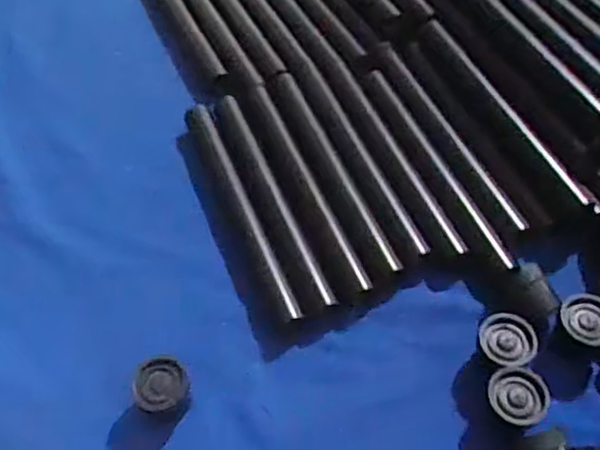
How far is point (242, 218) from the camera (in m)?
0.464
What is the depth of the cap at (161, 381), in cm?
38.6
